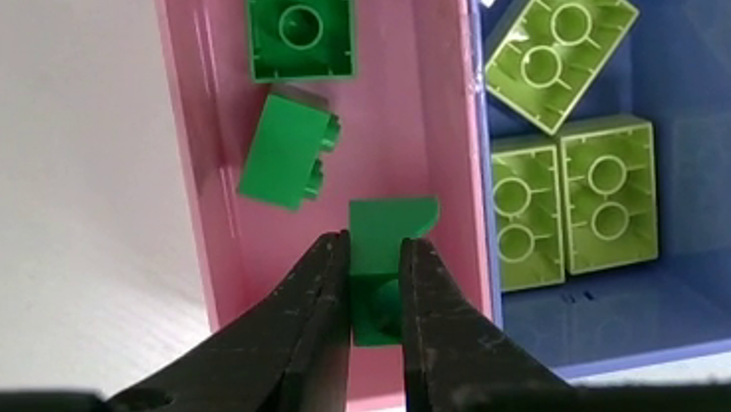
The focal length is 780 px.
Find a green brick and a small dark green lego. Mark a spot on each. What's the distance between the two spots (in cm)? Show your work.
Green brick: pixel (607, 153), depth ≈ 25.4 cm
Small dark green lego: pixel (300, 10), depth ≈ 23.3 cm
Gap in the image plane ≈ 10.7 cm
Depth gap = 25.4 − 23.3 = 2.1 cm
Distance = √(gap in the image plane² + depth gap²) = √(10.7² + 2.1²) = 10.9 cm
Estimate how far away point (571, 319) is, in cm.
23.7
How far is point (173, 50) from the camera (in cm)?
18.3
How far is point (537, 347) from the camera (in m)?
0.223
